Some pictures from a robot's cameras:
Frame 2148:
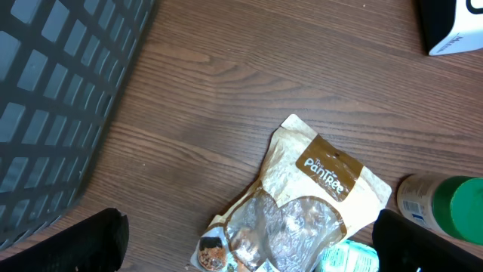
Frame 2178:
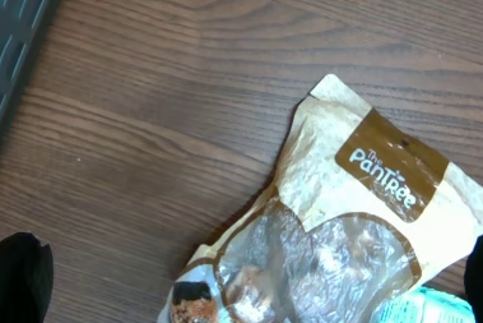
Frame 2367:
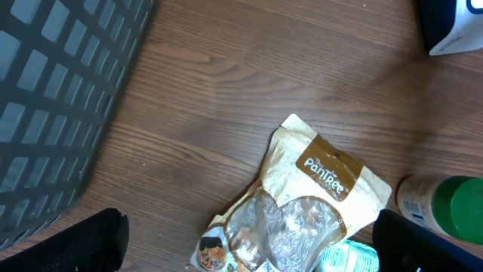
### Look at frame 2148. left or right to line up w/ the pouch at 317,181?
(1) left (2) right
2

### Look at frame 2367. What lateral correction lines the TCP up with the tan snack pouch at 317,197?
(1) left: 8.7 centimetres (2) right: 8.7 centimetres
2

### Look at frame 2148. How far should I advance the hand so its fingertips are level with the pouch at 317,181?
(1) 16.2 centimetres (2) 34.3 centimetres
1

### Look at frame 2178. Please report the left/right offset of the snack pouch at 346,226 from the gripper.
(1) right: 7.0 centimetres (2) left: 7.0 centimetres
1

